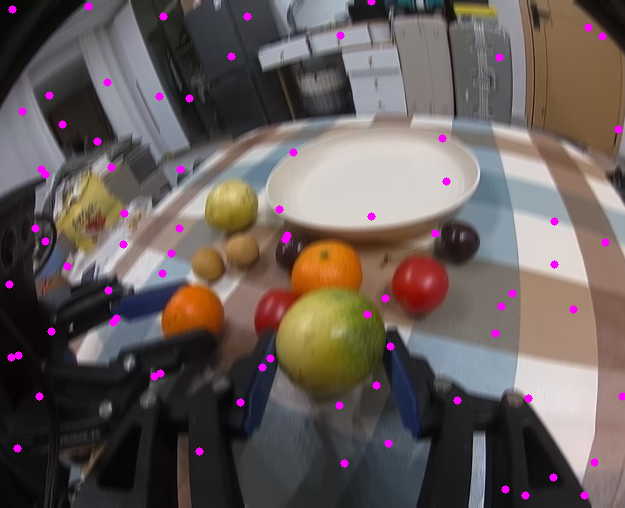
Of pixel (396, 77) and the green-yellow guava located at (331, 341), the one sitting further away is pixel (396, 77).
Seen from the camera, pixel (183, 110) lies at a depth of 2.21 m.
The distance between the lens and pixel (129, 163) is 1.30 m.
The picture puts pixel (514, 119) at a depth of 1.24 m.
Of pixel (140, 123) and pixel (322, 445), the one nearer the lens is pixel (322, 445).
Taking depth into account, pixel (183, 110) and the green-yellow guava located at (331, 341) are 3.02 m apart.
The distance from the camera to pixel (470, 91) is 1.00 m.
